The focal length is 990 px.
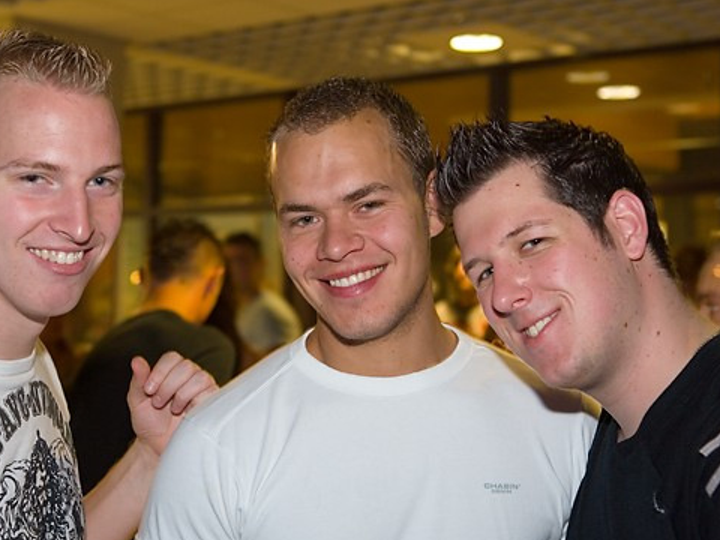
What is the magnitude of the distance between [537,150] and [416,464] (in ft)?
2.07

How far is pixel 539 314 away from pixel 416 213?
0.48 m

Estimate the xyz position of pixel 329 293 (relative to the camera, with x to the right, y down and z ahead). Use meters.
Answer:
(-0.06, 0.05, 2.01)

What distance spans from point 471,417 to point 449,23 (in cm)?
504

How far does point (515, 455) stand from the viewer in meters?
1.95

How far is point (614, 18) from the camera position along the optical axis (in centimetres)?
658

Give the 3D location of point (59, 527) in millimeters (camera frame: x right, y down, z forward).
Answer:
(-556, 475, 1814)

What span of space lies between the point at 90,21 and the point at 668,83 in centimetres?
428

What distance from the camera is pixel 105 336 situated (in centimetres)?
394

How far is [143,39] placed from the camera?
7.02 meters

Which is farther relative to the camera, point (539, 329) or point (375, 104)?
point (375, 104)

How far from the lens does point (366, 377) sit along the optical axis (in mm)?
1995

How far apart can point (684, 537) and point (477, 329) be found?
4244mm

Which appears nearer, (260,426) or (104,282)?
(260,426)

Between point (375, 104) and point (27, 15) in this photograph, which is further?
point (27, 15)

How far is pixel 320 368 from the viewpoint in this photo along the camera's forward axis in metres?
2.00

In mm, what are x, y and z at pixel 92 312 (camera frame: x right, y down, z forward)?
(-2455, 392, 9006)

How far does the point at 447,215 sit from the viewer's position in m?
1.88

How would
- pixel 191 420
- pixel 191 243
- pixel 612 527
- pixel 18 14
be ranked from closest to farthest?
pixel 612 527, pixel 191 420, pixel 191 243, pixel 18 14

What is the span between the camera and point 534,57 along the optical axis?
7810 mm

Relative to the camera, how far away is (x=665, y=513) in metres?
1.52

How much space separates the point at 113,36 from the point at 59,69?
548 cm

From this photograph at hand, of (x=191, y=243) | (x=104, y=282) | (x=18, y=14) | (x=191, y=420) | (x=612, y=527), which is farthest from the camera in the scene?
(x=104, y=282)
